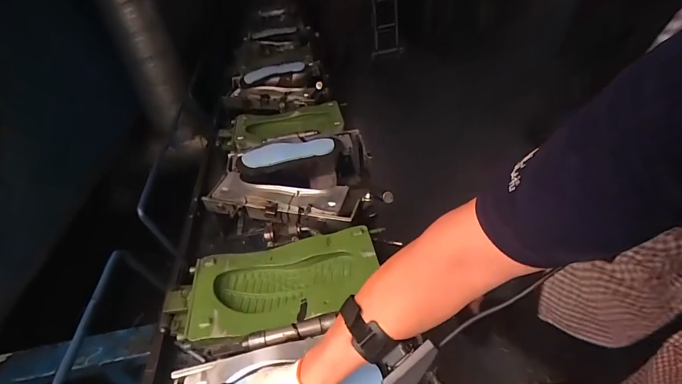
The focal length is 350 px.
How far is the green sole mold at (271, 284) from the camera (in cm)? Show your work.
Opposite edges: (164, 308), (379, 265)
Physical size ≈ 39.9 cm
Size in pixels = √((379 − 164)² + (308 − 265)²) = 219 px
Distance from the camera = focal length × physical size / size in pixels = 350 × 39.9 / 219 = 63.8 cm
